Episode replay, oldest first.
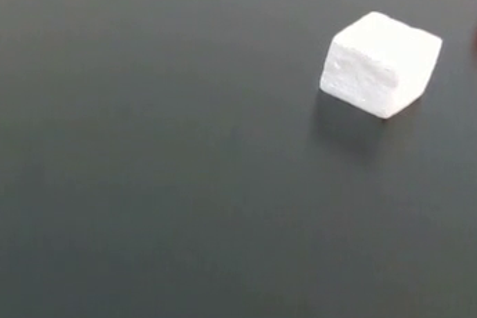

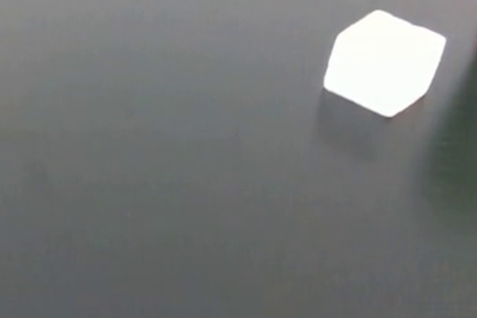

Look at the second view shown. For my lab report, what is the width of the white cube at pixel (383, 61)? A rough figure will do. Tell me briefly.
5 centimeters wide.
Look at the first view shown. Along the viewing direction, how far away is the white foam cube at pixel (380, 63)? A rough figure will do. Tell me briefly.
The white foam cube at pixel (380, 63) sits about 36 centimeters away.
